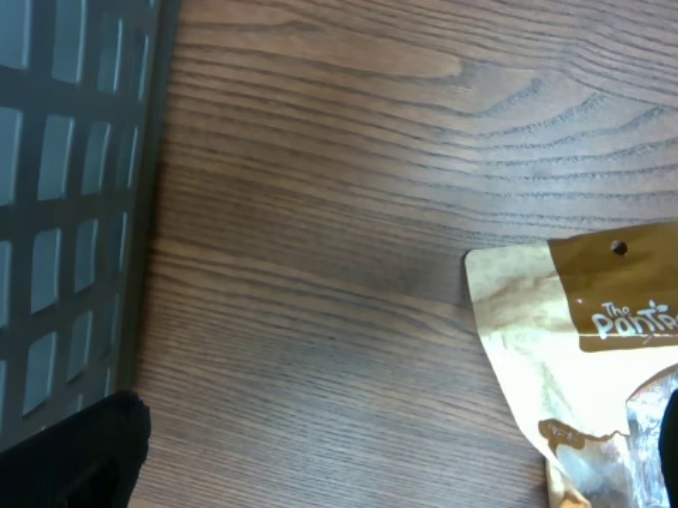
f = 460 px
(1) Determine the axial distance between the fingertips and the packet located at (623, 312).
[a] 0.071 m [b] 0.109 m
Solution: b
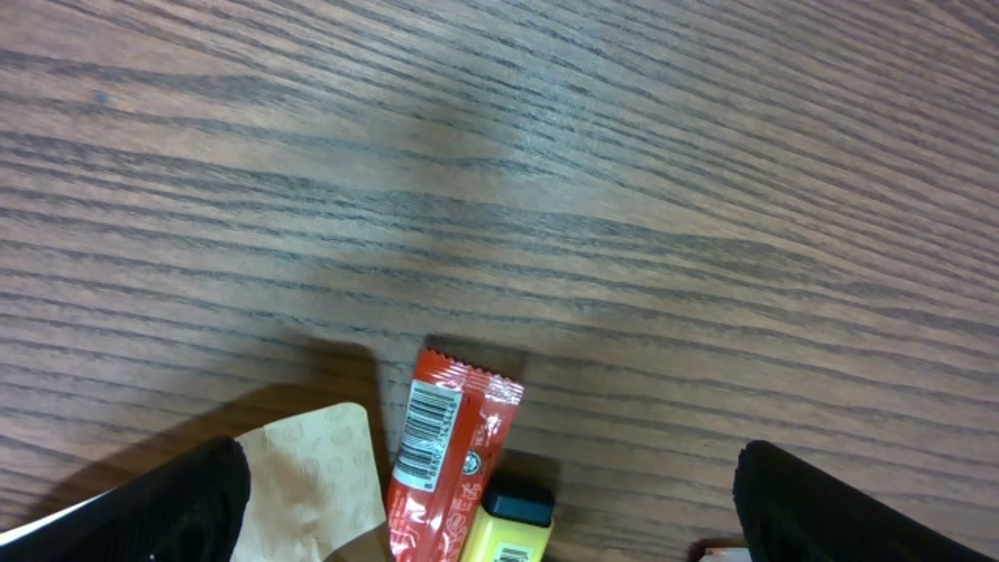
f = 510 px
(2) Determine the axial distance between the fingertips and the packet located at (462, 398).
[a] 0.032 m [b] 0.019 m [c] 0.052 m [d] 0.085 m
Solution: c
